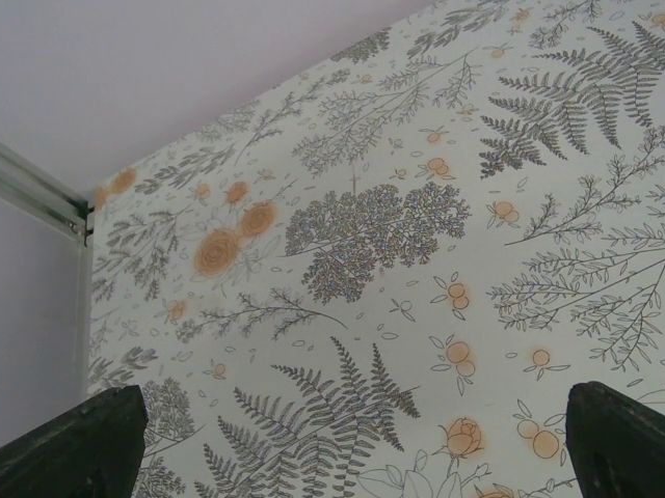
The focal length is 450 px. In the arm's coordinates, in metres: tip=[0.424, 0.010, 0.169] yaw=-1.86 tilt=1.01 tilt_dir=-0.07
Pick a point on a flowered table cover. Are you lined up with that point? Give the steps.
Flowered table cover: at (463, 230)
Spot straight below the gripper: (460, 469)
Error right in the image ≈ 0.019 m
Error up in the image ≈ 0.135 m
Image right, in the arm's axes = (cos(yaw), sin(yaw)) = (cos(-1.86), sin(-1.86)) = (-0.285, -0.958)
Image up, in the arm's axes = (-sin(yaw), cos(yaw)) = (0.958, -0.285)
Move = error right × image right + error up × image up = 0.019 × (-0.285, -0.958) + 0.135 × (0.958, -0.285) = (0.124, -0.057) m
Goal = tip + move = (0.424, 0.010) + (0.124, -0.057) = (0.548, -0.047) m
Length of the move = √(0.124² + (-0.057)²) = 0.136 m
Lined up (within 0.02 m)? 0.136 ≥ 0.02, so no
